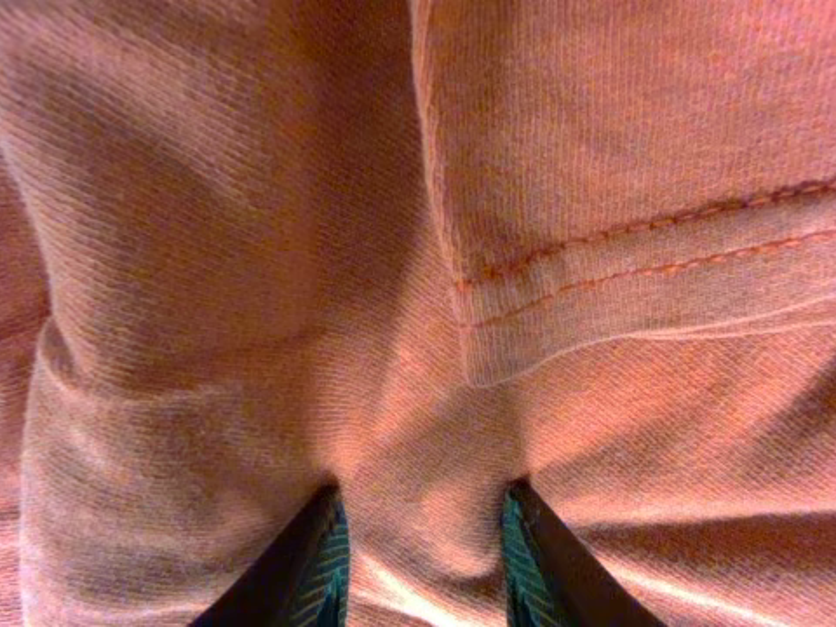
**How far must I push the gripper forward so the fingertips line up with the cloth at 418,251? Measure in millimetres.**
Roughly 11 mm ahead of the tips.

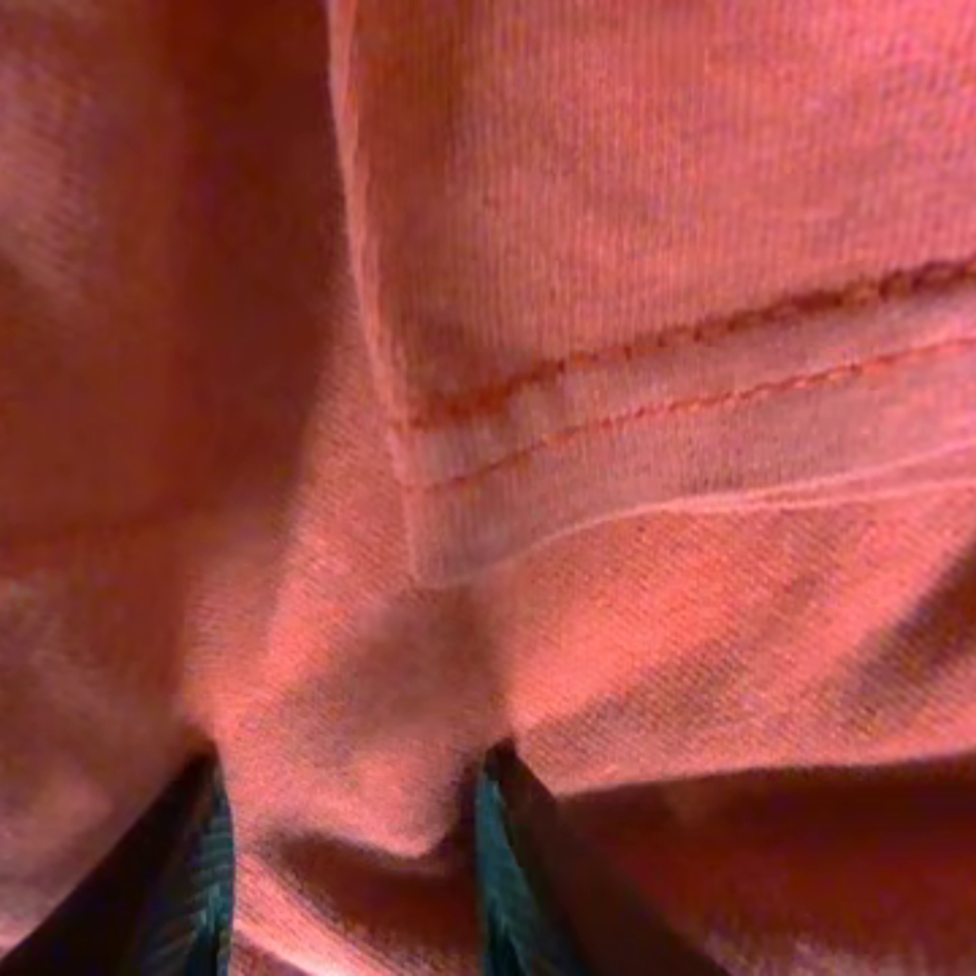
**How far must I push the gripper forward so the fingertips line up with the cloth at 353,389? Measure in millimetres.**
Roughly 9 mm ahead of the tips.

